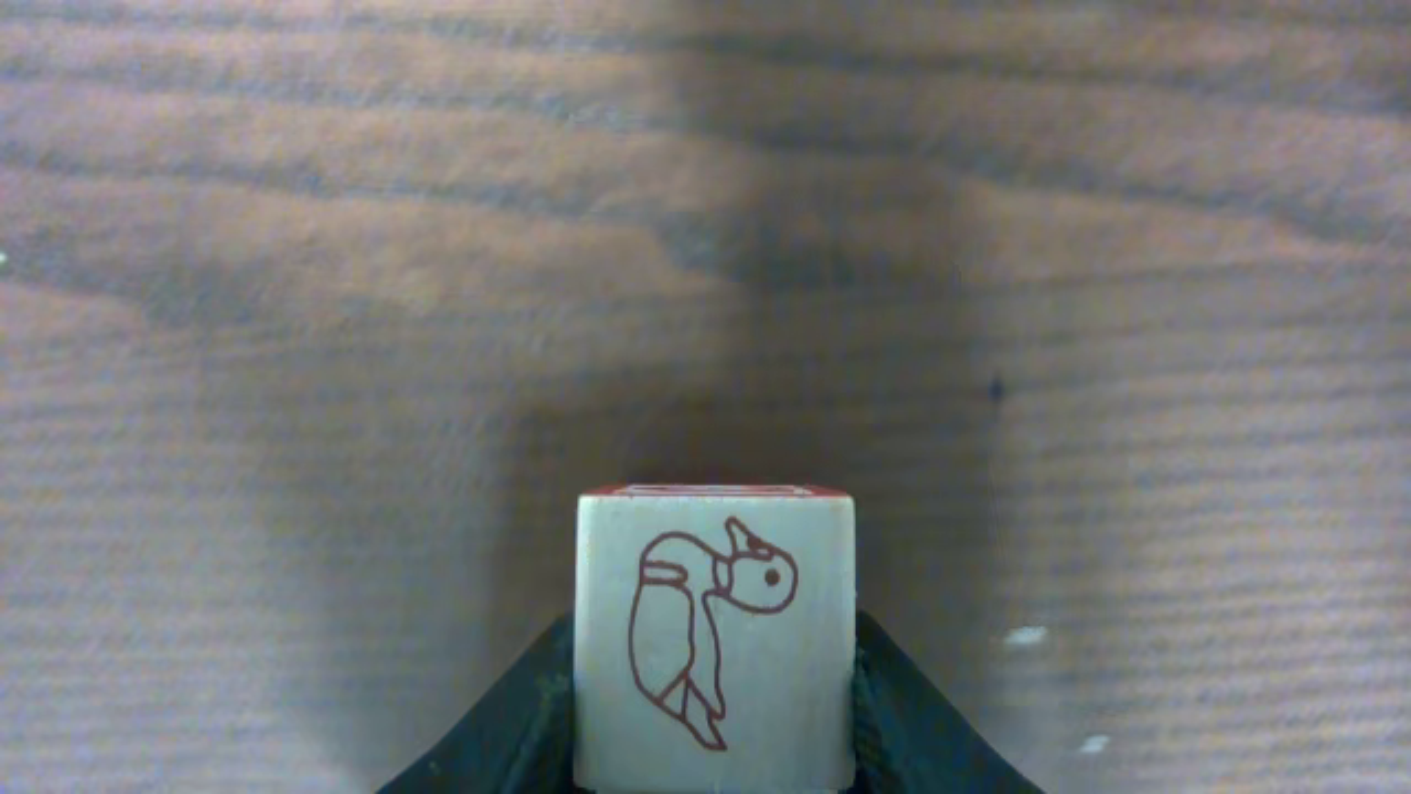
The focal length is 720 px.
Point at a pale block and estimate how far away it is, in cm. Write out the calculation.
Location: (717, 574)
Endpoints: (576, 638), (854, 638)
Apparent span = 854 - 576 = 278 px
True span ≈ 3.0 cm
Depth = focal length · true span / apparent span = 720 · 3.0 / 278 = 7.8 cm
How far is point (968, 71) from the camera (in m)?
0.111
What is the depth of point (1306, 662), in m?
0.104
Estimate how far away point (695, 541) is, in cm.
7.7
